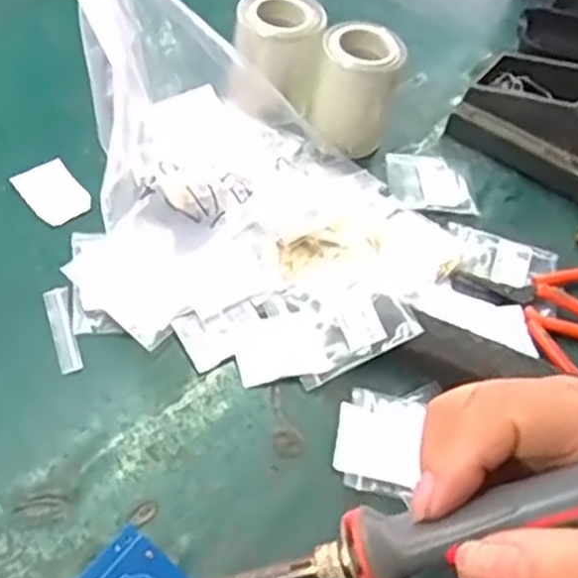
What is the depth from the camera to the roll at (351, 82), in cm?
45.3
